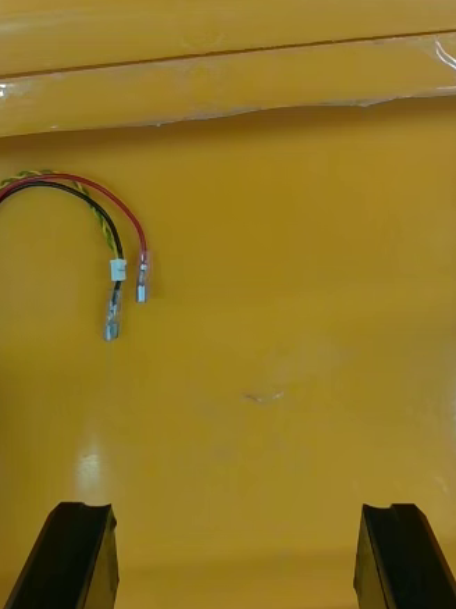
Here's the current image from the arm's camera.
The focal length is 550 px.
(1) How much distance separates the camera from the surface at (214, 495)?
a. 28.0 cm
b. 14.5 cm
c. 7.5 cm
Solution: a
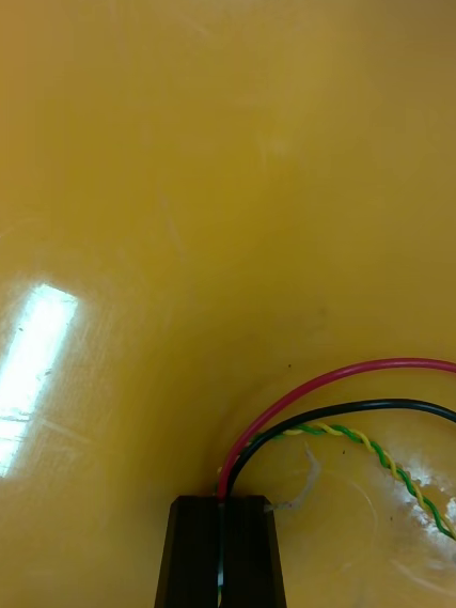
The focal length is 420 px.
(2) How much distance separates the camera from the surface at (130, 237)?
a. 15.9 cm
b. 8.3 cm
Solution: b
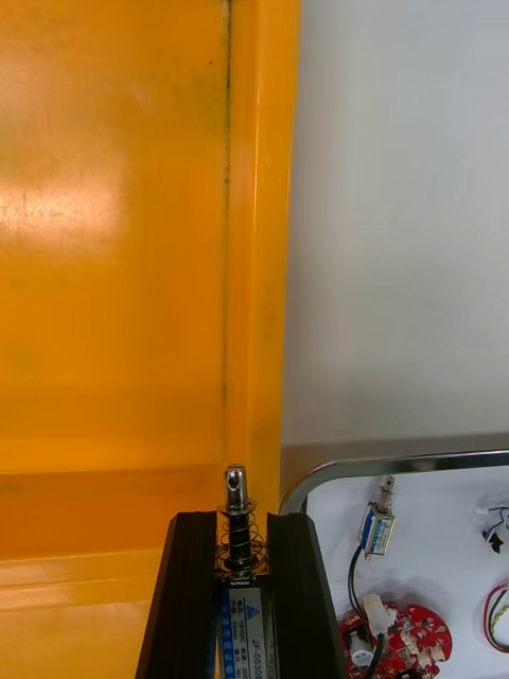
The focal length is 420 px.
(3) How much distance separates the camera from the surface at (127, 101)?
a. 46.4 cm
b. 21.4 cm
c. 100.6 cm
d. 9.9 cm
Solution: b
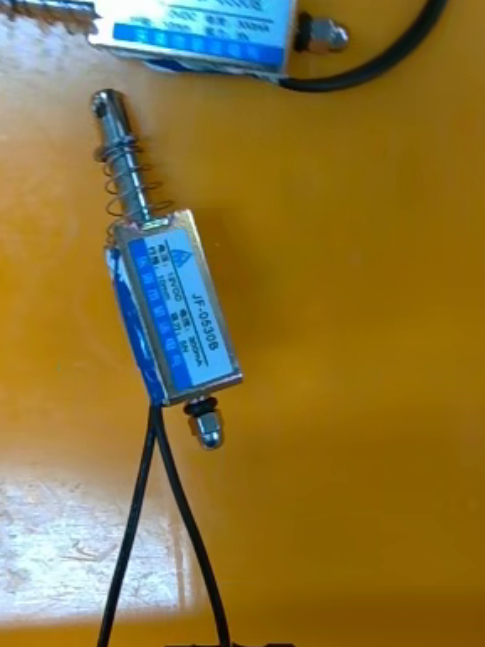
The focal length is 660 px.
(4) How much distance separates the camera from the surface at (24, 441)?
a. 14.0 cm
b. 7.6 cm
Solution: a
